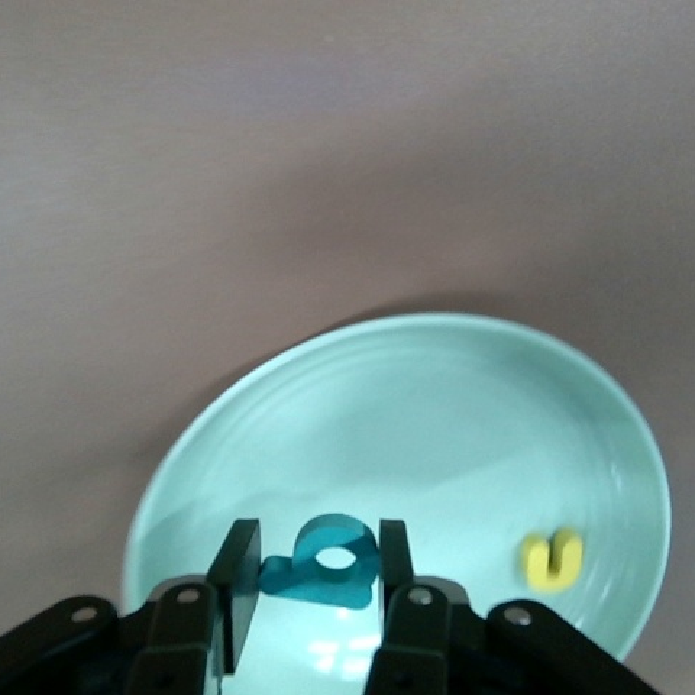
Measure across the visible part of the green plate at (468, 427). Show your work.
True size ≈ 17.6 cm
Edges: (172, 450), (667, 498)
Apparent size = √((667 - 172)² + (498 - 450)²) = 497 px
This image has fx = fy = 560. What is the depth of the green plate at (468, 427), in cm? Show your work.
Depth = focal length × true size / apparent size = 560 × 17.6 / 497 = 19.8 cm
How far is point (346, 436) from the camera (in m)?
0.206
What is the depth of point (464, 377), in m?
0.204
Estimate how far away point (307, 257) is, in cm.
18.9
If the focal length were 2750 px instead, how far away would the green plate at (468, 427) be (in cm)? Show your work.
Depth = focal length × true size / apparent size = 2750 × 17.6 / 497 = 97.4 cm
